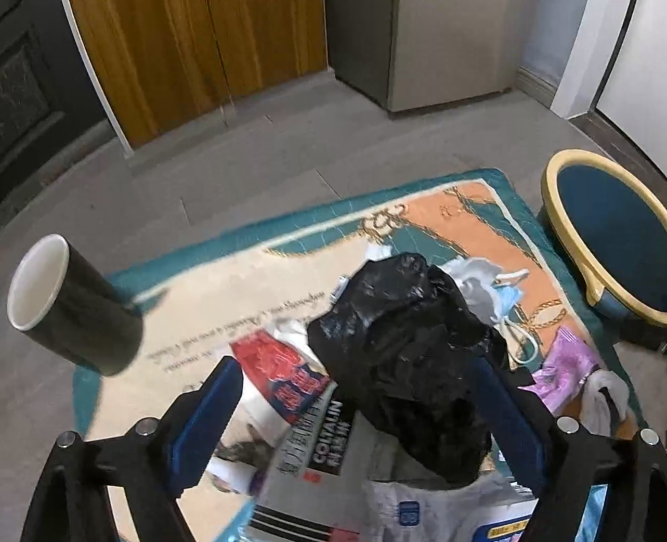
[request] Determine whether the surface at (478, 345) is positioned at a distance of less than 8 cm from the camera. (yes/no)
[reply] no
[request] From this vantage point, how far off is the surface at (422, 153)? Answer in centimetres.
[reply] Approximately 70.1 cm.
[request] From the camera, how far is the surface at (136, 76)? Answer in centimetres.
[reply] It's 53.5 cm away.
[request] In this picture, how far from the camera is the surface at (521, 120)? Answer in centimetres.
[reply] 79.5 cm, roughly.
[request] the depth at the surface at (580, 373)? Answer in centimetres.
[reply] Somewhere near 18.4 cm.
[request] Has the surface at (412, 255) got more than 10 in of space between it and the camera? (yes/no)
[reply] no
